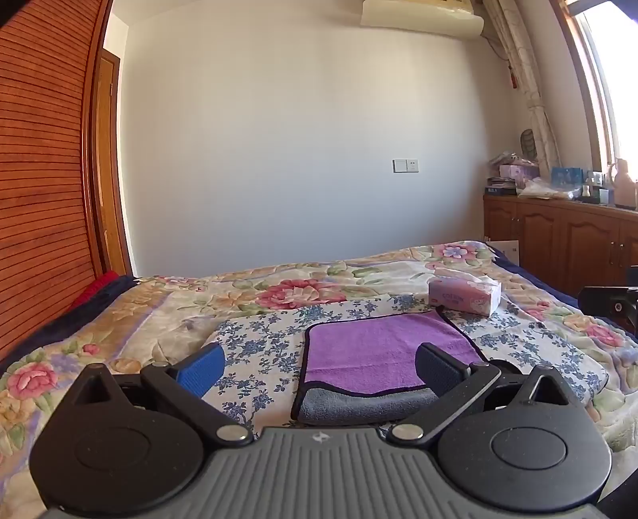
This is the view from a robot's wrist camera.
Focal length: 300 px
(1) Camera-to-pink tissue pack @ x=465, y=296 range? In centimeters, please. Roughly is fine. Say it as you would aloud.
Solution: Fifty-nine centimetres.
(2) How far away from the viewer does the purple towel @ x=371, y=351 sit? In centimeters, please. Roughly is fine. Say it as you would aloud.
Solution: Forty-eight centimetres.
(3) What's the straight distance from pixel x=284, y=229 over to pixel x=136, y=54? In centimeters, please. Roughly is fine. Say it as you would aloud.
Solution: One hundred eighty-one centimetres.
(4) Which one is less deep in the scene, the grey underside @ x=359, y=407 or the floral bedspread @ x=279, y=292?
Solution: The grey underside.
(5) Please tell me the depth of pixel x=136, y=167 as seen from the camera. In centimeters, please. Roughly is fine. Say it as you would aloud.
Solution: One hundred sixty-five centimetres.
